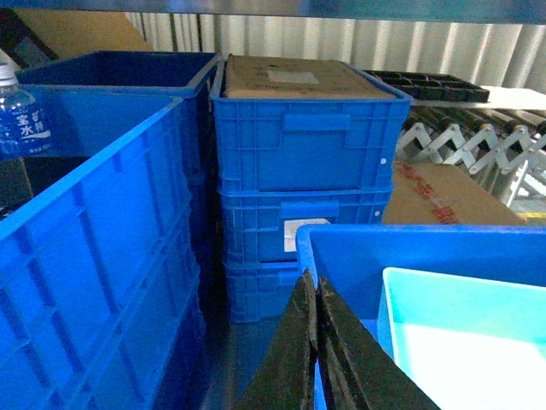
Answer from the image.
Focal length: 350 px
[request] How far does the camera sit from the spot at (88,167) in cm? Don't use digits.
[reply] Twenty-seven centimetres
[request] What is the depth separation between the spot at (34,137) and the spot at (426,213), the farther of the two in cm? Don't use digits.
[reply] Thirty-five centimetres
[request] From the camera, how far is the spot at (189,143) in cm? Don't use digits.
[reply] Fifty-six centimetres
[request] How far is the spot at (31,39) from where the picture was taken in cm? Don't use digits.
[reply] Ninety-six centimetres
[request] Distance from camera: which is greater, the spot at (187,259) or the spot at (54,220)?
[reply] The spot at (187,259)
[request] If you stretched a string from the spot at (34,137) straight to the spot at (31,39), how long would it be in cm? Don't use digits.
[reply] Seventy centimetres
